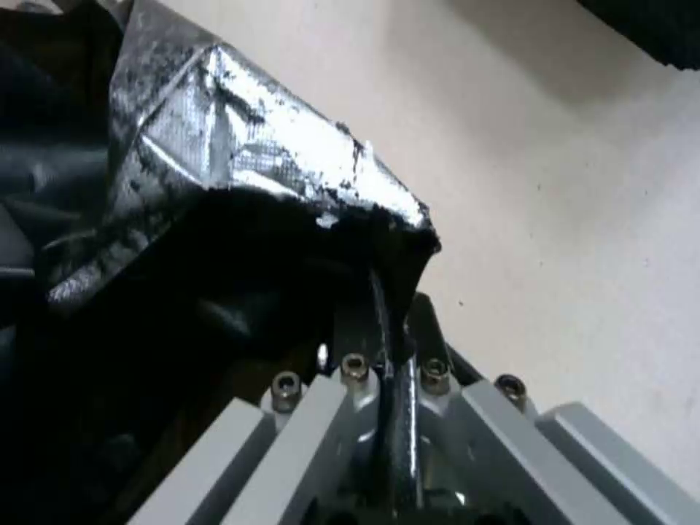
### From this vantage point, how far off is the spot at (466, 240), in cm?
46.3

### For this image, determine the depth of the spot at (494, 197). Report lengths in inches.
16.4

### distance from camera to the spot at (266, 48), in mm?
503

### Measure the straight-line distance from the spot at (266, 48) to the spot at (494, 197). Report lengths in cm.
35.0

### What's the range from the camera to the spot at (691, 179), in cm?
31.2

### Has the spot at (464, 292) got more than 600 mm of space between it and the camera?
no

